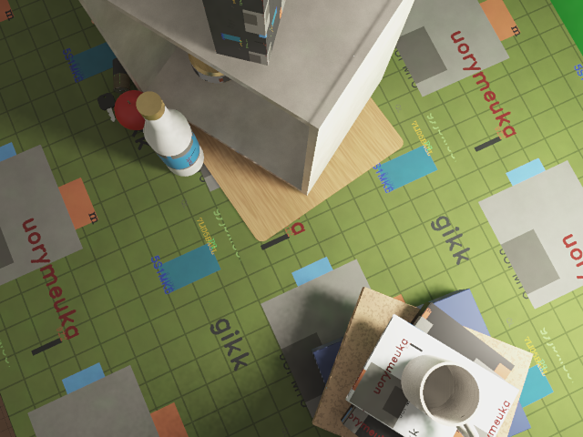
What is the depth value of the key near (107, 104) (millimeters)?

881 mm

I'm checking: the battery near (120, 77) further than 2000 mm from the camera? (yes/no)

no

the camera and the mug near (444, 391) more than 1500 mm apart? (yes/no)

no

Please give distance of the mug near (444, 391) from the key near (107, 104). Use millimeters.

657 mm

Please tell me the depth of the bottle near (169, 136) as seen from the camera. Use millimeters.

705 mm

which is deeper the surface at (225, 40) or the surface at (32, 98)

the surface at (32, 98)

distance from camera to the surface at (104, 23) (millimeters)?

673 mm

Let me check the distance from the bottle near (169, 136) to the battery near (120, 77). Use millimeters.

227 mm

